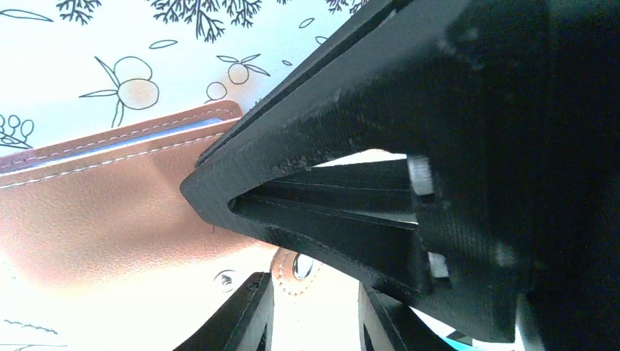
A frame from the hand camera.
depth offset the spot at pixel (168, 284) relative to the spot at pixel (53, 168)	24 mm
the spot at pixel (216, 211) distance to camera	86 mm
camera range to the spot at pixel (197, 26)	93 mm
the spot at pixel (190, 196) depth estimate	86 mm
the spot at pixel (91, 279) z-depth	89 mm
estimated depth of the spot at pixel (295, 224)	79 mm
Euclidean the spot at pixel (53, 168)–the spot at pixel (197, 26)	54 mm
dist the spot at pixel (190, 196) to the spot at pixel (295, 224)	31 mm
